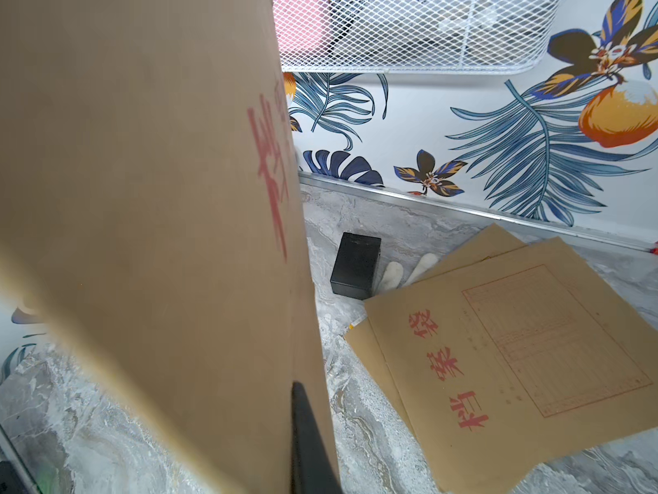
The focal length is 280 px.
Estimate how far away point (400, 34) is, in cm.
29.0
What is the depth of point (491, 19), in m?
0.250
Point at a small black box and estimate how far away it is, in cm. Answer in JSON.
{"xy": [359, 248], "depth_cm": 50.2}
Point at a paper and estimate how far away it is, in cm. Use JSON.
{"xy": [524, 314], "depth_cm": 41.6}
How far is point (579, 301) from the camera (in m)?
0.411
